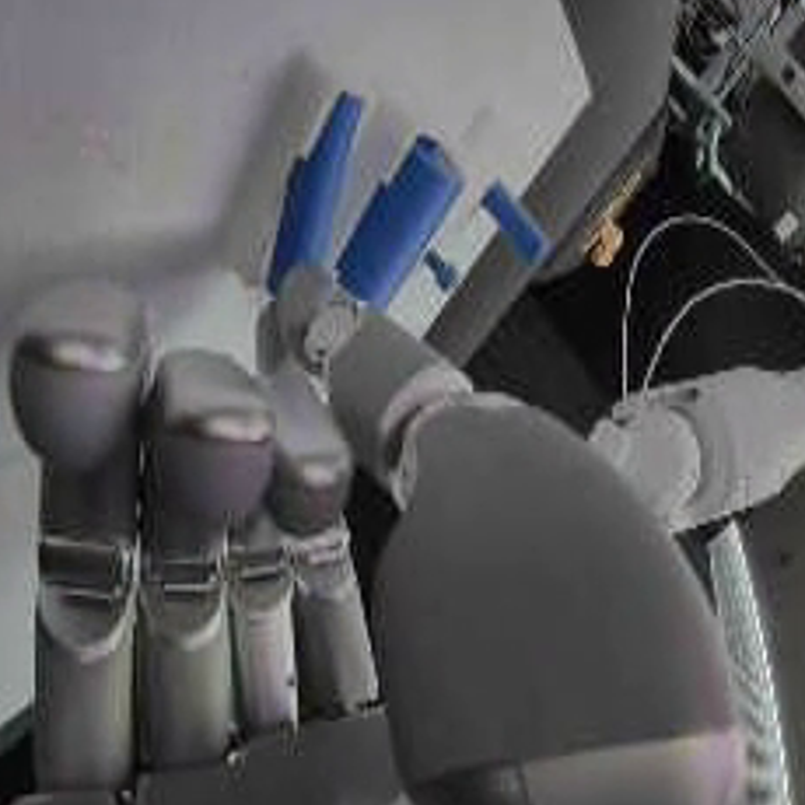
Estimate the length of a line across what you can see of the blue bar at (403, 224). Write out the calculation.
True size ≈ 2.2 cm
Endpoints: (369, 203), (429, 240)
Size in pixels = √((429 - 369)² + (240 - 203)²) = 70 px
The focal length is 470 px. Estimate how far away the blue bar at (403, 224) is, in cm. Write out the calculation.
Distance = focal length × true size / size in pixels = 470 × 2.2 / 70 = 14.8 cm
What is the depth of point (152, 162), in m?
0.092
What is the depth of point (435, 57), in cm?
13.9
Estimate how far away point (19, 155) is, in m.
0.065
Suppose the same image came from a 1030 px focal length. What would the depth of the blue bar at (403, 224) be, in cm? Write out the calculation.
Distance = focal length × true size / size in pixels = 1030 × 2.2 / 70 = 32.4 cm
